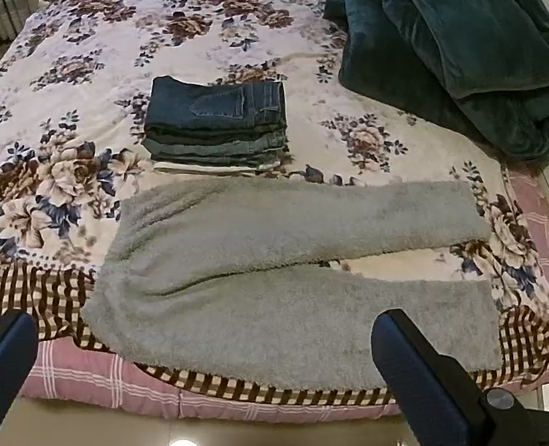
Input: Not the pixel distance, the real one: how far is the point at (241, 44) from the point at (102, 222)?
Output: 793 mm
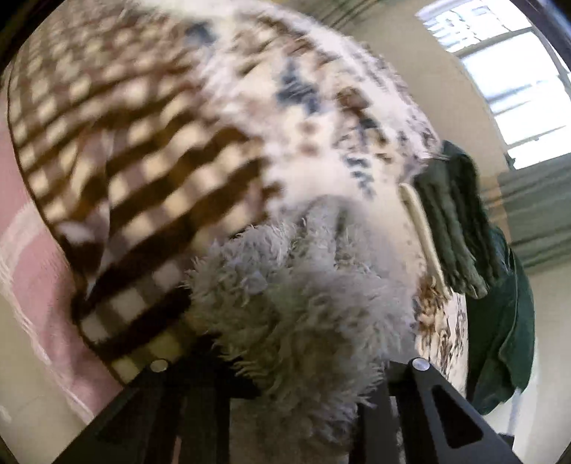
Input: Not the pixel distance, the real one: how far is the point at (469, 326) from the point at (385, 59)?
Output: 1968 mm
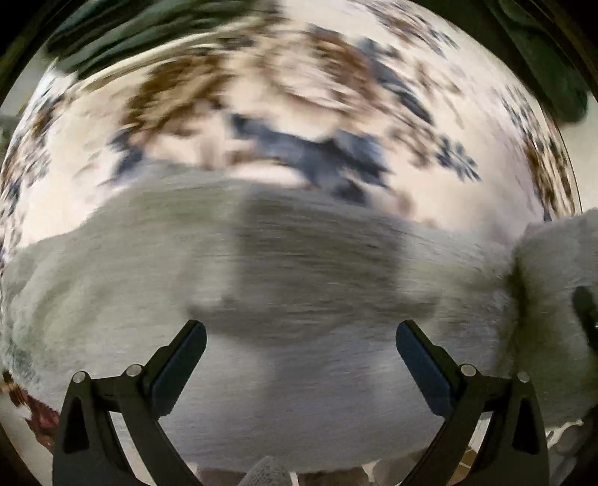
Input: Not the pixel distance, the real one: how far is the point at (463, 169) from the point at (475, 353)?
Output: 211 mm
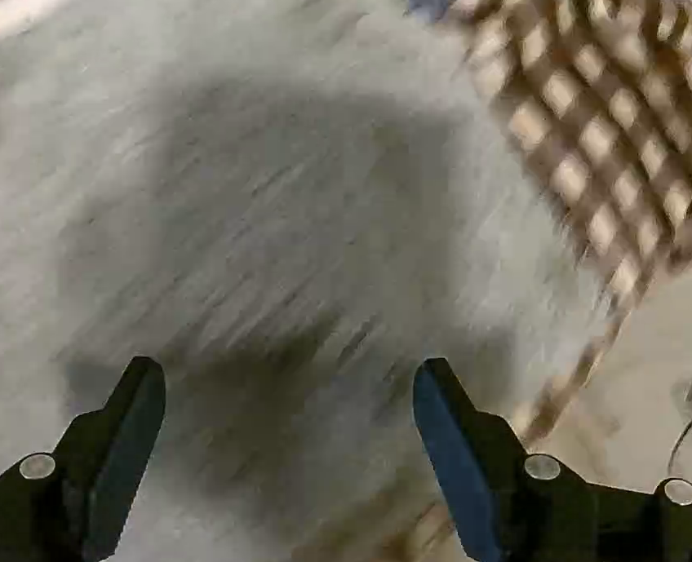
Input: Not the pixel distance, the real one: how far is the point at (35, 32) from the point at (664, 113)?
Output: 198 mm
